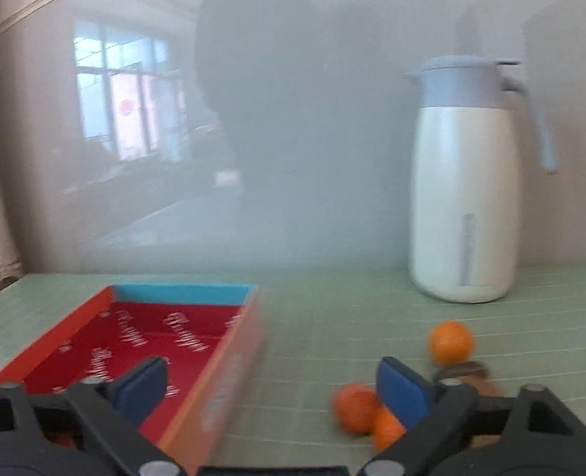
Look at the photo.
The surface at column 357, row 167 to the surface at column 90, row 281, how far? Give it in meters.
Roughly 0.431 meters.
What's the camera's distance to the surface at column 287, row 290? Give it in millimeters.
About 453 millimeters.
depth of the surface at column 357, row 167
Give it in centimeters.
Close to 48.6 centimeters.
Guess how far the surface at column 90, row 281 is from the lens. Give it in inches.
It's 20.9 inches away.
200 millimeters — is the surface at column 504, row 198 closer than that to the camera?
No
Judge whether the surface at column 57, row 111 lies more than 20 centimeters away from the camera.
Yes
